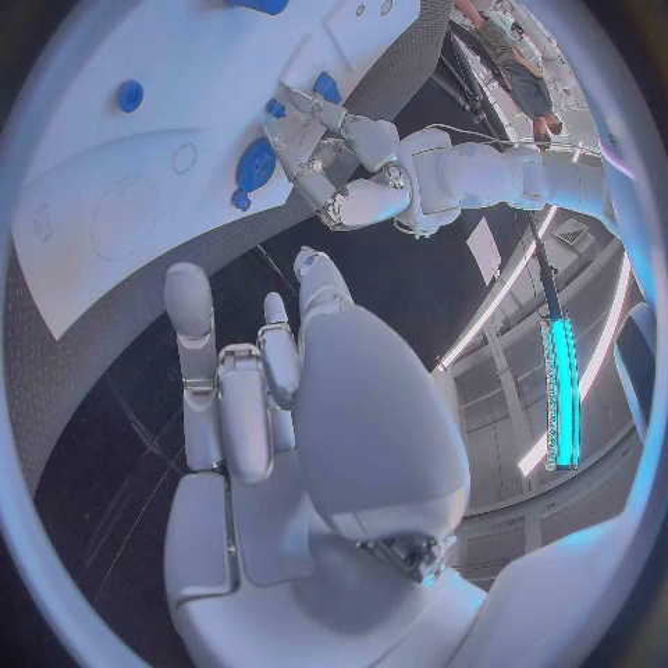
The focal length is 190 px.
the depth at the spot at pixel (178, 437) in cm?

47.1 cm

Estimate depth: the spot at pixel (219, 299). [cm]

72.2 cm

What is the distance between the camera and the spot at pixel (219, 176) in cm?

15.3 cm

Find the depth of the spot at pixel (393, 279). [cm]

106.3 cm

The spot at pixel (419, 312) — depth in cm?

109.0 cm

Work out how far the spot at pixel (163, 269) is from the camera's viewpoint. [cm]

16.6 cm

